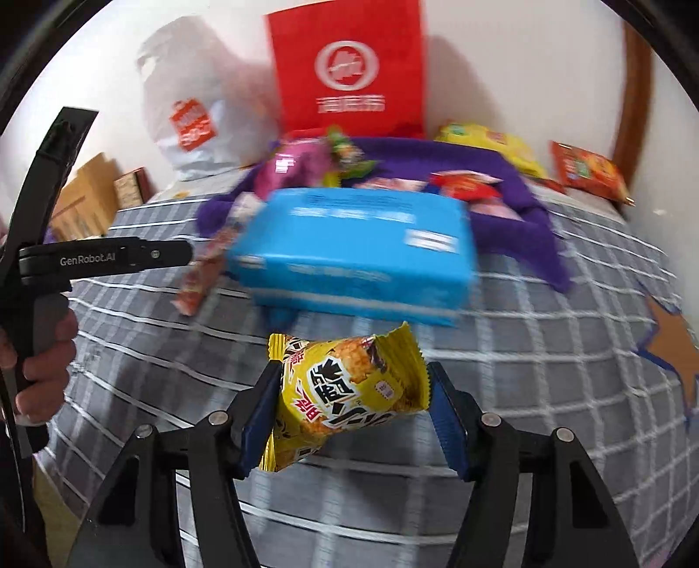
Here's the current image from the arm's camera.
I need the actual distance from the point at [572, 390] to the point at [210, 388], not the on-screen one.
24.8cm
Estimate how far from the lens the yellow snack bag at [349, 393] is.
8.8cm
Farther one, the point at [446, 118] or the point at [210, 388]?
The point at [446, 118]
Tell me which of the point at [514, 122] and the point at [572, 390] is more distant from the lens.
The point at [514, 122]
Estimate how far from the lens the point at [276, 430] is.
9.5cm
How much distance separates the camera from the point at [322, 395]?
9.0cm
What's the distance to the point at [278, 307] from the camera position?
19.9cm
